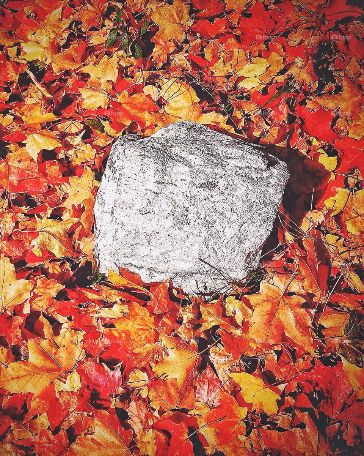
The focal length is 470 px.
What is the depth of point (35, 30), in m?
0.86
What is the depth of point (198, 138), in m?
0.69
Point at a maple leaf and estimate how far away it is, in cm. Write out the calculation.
Position in the image: (280, 318)
Opposite edges: (250, 294), (312, 348)
Span in pixels = sqrt((312 - 250)^2 + (348 - 294)^2) = 82 px
Actual span: about 10.9 cm
Distance = focal length * actual span / span in pixels = 470 * 10.9 / 82 = 62.5 cm
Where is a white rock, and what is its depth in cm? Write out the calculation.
Position in the image: (186, 206)
Opposite edges: (96, 222), (283, 190)
Span in pixels = sqrt((283 - 96)^2 + (222 - 190)^2) = 190 px
Actual span: about 26.3 cm
Distance = focal length * actual span / span in pixels = 470 * 26.3 / 190 = 65.1 cm
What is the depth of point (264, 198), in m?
0.66
